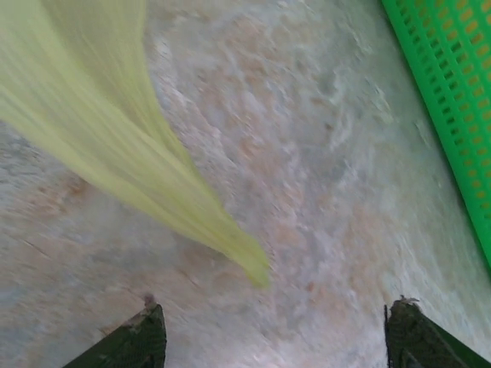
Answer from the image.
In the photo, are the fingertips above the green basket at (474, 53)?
no

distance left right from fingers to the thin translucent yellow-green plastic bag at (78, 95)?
8.4 cm left

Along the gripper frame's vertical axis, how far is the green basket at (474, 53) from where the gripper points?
6.4 cm up

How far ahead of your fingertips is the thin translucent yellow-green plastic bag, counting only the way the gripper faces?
7.8 cm

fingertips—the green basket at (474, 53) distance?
18.6 cm

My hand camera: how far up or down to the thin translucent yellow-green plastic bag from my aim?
5.0 cm up

